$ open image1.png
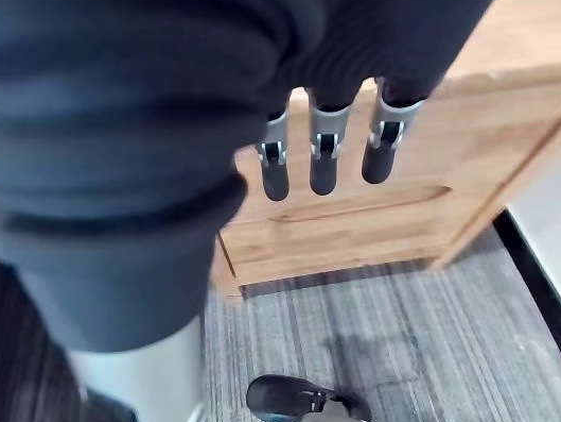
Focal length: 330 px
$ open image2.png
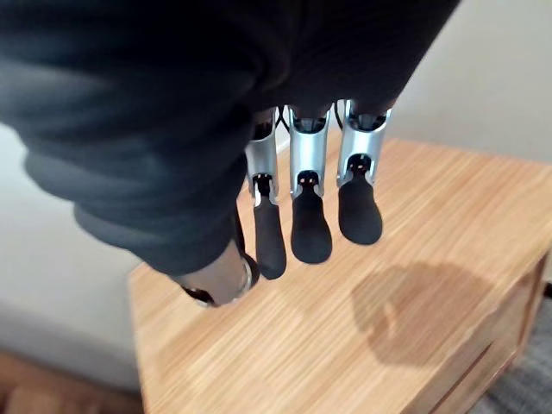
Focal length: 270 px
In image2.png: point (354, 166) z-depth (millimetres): 131
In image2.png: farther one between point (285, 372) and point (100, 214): point (285, 372)
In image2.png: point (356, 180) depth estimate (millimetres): 129
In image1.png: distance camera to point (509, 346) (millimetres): 594
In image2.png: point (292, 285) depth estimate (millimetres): 399
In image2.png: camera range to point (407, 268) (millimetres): 348
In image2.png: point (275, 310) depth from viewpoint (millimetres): 381
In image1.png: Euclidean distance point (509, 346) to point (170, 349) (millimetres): 695
